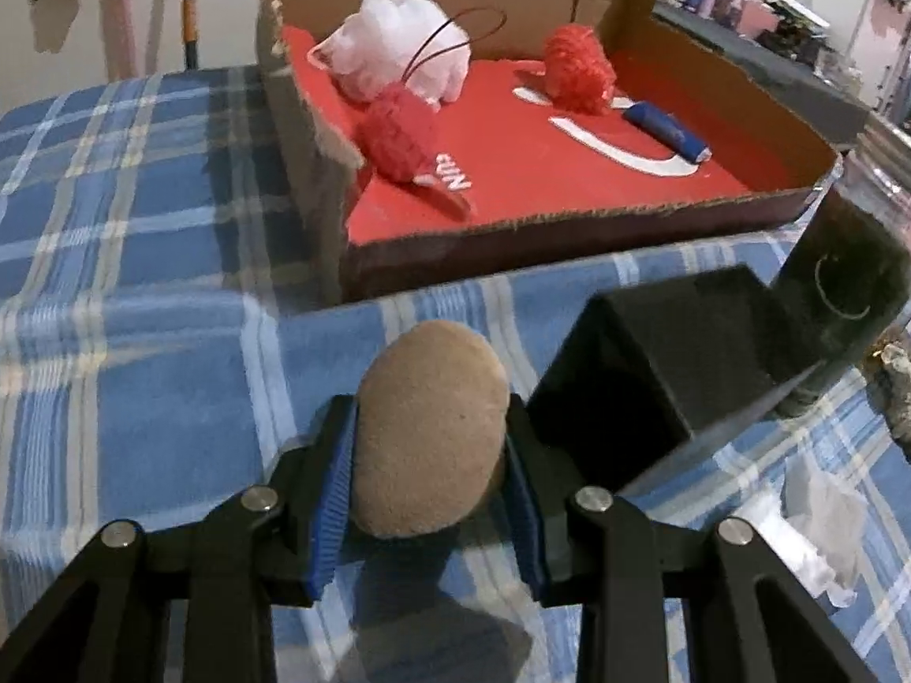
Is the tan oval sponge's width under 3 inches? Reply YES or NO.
YES
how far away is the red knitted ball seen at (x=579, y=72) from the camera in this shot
12.9 inches
